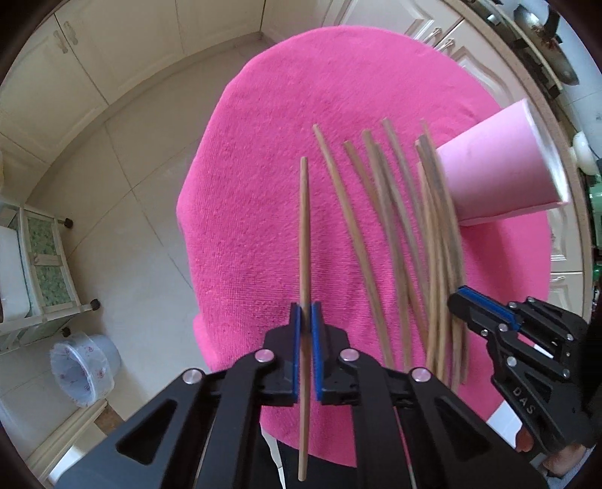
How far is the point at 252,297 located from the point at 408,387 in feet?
0.311

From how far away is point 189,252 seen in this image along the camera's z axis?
0.126 metres

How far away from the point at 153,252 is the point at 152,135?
49.2 centimetres

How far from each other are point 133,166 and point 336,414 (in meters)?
1.009

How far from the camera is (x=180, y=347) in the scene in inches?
28.26

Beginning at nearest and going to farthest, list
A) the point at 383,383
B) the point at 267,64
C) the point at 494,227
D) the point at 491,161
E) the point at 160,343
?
the point at 383,383, the point at 491,161, the point at 267,64, the point at 494,227, the point at 160,343

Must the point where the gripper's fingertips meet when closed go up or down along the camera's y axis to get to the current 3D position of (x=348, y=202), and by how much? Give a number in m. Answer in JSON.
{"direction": "up", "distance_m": 0.066}

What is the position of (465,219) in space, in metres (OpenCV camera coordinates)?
(0.139, -0.027, 0.161)

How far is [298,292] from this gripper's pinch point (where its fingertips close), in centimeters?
1.2

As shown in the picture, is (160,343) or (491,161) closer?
(491,161)

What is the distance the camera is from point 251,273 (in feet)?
0.425

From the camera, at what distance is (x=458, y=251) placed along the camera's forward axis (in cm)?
15.2

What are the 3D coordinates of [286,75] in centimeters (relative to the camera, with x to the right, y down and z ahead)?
(-1.2, -13.8, 14.3)

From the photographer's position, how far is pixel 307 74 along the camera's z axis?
14.7 cm

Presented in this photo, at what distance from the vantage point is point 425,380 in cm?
5.9

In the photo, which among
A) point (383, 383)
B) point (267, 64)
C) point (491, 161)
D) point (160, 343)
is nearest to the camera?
point (383, 383)

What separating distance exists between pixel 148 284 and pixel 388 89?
877mm

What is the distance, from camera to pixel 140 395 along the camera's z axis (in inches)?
25.83

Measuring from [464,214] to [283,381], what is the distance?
182mm

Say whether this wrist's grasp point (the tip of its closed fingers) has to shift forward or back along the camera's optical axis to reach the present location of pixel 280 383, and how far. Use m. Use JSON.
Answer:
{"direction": "back", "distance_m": 0.064}

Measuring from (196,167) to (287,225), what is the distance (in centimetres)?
6.9

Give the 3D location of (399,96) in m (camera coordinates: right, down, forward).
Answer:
(0.090, -0.146, 0.168)

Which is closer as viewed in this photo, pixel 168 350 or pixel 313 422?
pixel 313 422

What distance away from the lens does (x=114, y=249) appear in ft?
2.189

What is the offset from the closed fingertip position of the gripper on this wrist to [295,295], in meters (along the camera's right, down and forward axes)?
(-0.004, -0.009, 0.004)

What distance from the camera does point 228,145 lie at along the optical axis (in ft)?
0.428
